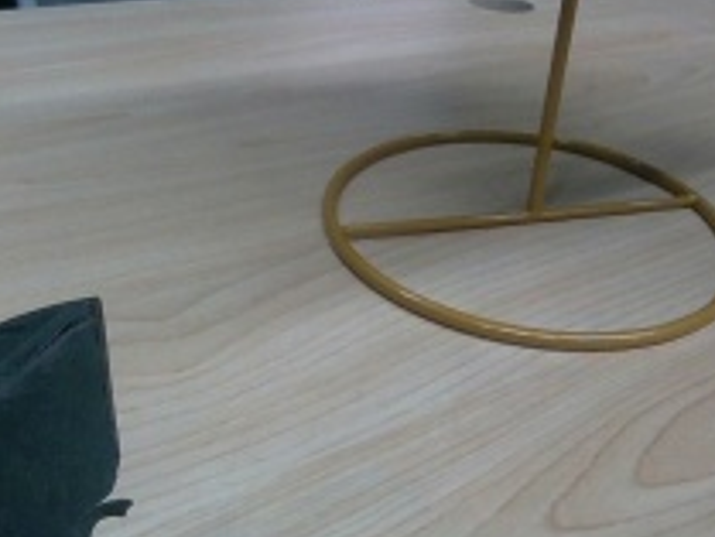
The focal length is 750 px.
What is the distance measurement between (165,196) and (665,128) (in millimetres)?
253

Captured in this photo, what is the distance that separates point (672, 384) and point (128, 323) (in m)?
0.162

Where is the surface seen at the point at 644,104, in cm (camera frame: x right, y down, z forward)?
(15.9, -9.1, 40.8)

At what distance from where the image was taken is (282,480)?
0.177 metres

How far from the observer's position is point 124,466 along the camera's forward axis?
17.9 cm

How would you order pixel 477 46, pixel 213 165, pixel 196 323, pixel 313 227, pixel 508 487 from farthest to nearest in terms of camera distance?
pixel 477 46
pixel 213 165
pixel 313 227
pixel 196 323
pixel 508 487

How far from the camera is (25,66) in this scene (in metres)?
0.408

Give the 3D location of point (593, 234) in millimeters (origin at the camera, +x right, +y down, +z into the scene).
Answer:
(91, -13, 283)

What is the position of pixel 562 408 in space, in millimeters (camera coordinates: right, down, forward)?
(57, 39, 201)

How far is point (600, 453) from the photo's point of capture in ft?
0.615

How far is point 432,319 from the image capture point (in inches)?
9.18

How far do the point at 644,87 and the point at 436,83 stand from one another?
0.412 ft

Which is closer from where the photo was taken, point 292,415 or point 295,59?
point 292,415

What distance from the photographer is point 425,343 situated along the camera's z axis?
8.78 inches

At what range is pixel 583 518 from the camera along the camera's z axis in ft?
0.557

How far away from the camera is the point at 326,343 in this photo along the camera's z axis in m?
0.221

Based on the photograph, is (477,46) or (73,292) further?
(477,46)

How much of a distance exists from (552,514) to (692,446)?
0.049m

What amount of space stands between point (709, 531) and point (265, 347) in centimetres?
12.8

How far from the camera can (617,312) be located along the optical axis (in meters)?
0.240

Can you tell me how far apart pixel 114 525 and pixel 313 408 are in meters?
0.057

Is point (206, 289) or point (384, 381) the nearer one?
point (384, 381)

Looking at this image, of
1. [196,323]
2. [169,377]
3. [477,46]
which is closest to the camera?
[169,377]
